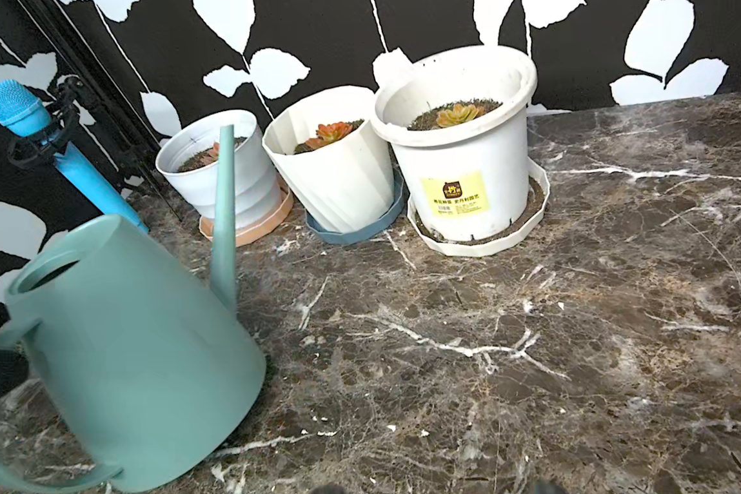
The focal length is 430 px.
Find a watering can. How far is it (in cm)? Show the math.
Pixel: (146, 359)
Edges: (64, 237), (191, 467)
Size in the image = √((191 - 64)² + (467 - 237)²) = 263 px
Physical size ≈ 18.8 cm
Depth = focal length × physical size / size in the image = 430 × 18.8 / 263 = 30.7 cm
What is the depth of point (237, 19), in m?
0.655
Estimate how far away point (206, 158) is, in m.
0.565
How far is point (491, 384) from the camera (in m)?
0.367
